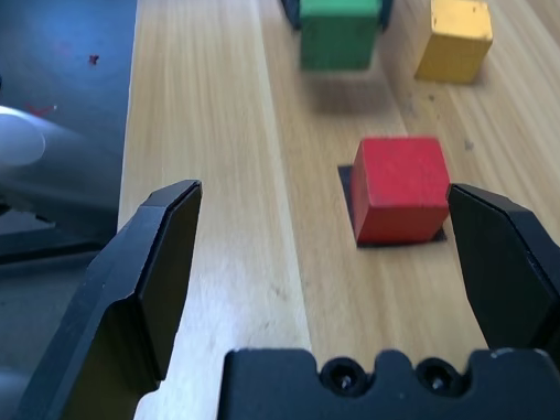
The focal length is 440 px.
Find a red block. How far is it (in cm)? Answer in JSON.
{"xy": [404, 189], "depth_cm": 19.4}
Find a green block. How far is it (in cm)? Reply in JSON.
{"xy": [340, 18], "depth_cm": 21.3}
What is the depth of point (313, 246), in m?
0.22
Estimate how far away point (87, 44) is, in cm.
132.6
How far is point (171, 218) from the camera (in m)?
0.10
